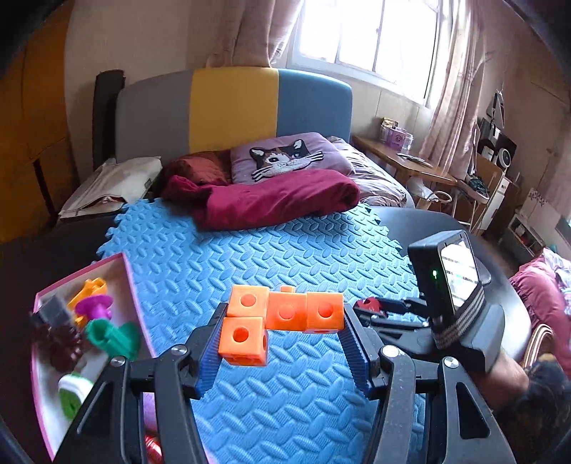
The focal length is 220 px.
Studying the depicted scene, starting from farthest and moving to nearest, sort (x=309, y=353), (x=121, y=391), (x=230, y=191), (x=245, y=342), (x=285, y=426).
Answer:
(x=230, y=191) → (x=309, y=353) → (x=285, y=426) → (x=245, y=342) → (x=121, y=391)

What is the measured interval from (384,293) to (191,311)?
0.882ft

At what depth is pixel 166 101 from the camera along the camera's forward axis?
2.190 feet

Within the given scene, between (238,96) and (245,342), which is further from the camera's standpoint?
(238,96)

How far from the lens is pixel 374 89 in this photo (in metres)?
1.041

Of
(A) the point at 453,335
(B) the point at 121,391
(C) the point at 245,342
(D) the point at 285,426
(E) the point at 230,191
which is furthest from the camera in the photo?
(E) the point at 230,191

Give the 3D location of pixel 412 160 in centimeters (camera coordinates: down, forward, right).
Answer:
(-49.5, 100.0, 71.8)

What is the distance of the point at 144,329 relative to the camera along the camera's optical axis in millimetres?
178

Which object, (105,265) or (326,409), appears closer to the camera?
(326,409)

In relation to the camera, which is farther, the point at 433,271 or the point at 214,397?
the point at 214,397

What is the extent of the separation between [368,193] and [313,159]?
0.214 m

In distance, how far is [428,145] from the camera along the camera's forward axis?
1.247m

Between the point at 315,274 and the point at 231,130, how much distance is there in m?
0.769

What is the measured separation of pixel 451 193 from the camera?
1.338 m

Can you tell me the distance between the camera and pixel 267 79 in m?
0.724

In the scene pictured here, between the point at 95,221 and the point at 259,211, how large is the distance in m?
0.395

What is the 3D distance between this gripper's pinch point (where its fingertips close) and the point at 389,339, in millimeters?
110

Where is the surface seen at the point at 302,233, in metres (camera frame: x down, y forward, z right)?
(-0.028, 0.381, 0.033)

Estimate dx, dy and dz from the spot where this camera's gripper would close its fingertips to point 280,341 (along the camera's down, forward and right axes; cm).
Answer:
(6.7, 9.9, -0.3)

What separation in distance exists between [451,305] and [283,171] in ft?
2.063

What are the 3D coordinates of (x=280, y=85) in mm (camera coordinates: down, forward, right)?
(-701, 749, -12)

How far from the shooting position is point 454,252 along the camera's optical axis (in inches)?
5.38

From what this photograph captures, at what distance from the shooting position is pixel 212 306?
25.1cm

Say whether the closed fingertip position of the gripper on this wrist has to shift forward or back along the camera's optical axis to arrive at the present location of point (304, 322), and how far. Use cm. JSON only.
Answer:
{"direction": "back", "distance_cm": 2.7}

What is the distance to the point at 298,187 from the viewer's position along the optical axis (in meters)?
0.401

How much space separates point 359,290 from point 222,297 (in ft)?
0.622

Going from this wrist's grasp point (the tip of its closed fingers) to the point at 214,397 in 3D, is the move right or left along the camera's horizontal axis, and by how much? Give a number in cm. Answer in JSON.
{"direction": "left", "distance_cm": 6.7}
